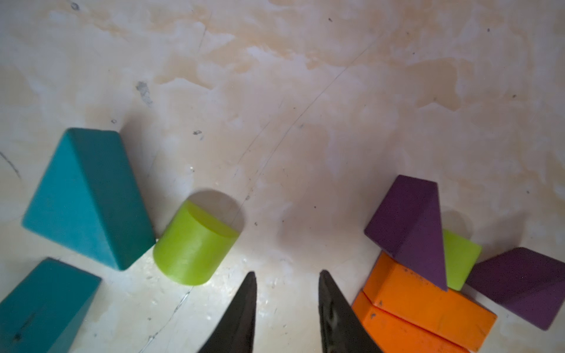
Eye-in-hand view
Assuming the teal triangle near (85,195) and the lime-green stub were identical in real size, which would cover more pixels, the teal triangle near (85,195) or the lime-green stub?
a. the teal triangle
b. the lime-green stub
a.
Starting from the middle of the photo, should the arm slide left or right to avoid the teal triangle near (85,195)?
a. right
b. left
a.
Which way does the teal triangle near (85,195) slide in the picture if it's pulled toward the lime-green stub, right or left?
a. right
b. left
a.
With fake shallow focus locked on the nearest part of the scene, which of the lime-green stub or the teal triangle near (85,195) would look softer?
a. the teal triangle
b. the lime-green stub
b.
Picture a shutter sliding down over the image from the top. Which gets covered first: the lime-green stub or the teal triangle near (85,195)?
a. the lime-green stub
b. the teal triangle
b.
